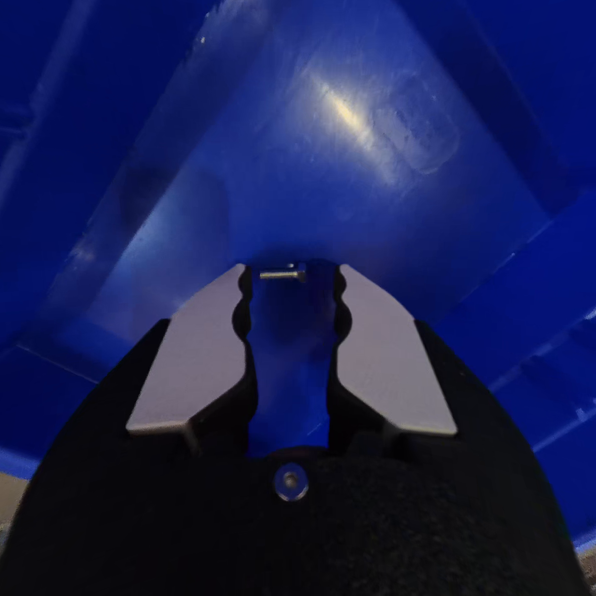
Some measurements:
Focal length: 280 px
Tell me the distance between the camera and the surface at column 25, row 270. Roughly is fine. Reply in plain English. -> The range from the camera to the surface at column 25, row 270 is 12 cm.
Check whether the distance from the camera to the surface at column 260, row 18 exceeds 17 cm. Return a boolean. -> False
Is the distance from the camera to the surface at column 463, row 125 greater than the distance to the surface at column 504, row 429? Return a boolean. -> True
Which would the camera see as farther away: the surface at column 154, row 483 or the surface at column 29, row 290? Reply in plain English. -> Out of the surface at column 154, row 483 and the surface at column 29, row 290, the one further from the camera is the surface at column 29, row 290.
